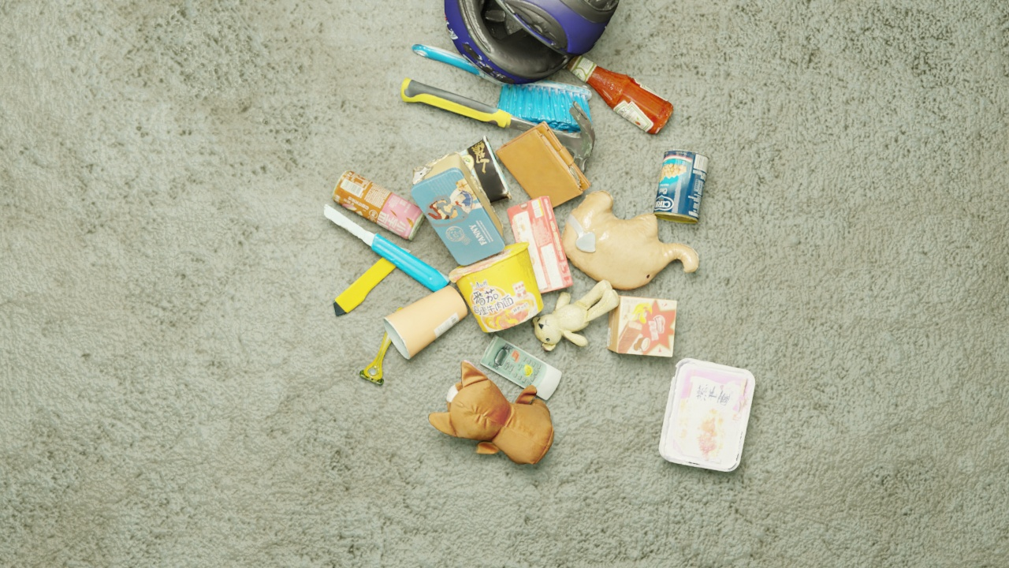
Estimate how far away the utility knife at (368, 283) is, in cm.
120.5
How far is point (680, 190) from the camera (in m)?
1.164
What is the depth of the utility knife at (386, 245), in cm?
118.5
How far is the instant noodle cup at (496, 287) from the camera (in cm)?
116.4
